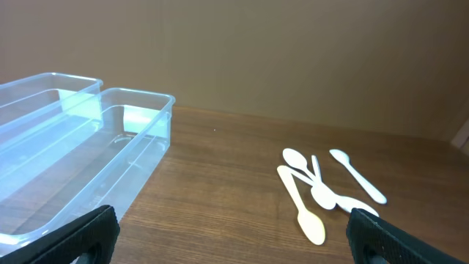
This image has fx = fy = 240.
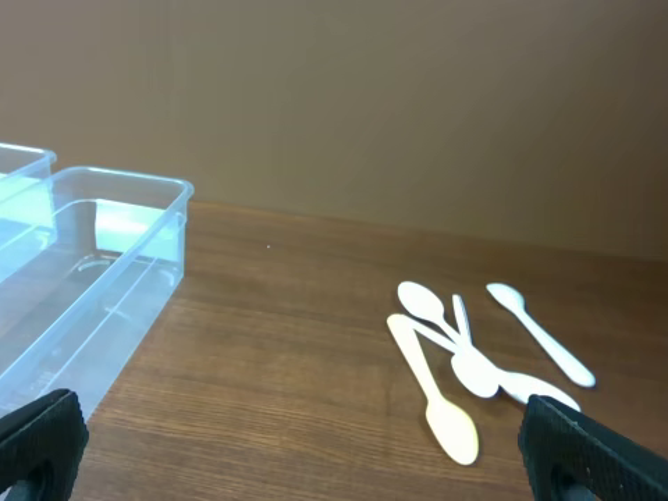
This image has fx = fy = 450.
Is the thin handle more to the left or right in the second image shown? right
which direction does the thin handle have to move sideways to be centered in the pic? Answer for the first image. left
